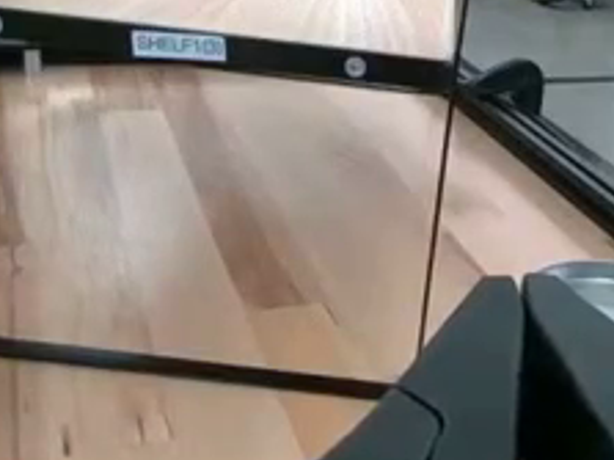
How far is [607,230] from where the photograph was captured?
0.526 metres

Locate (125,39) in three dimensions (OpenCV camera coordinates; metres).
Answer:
(-0.063, -0.067, 0.322)

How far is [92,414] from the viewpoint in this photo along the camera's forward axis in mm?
364

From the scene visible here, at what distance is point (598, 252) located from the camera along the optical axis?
50.5 cm

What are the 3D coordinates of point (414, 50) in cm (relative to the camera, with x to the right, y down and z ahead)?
(3.9, -6.4, 31.7)

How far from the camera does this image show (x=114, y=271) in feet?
1.500

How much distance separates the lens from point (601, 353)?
80 mm

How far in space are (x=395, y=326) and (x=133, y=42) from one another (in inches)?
7.27

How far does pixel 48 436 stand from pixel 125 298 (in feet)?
0.315

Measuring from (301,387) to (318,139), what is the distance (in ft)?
0.562

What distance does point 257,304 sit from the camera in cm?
43.8

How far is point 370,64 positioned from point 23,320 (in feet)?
0.669

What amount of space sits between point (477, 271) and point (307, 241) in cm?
9.3

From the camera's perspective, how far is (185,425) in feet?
1.186

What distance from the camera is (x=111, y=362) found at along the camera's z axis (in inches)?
15.47

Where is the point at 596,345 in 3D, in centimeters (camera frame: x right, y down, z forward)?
(2.7, 1.1, 8.1)

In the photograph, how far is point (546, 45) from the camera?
405.9 cm
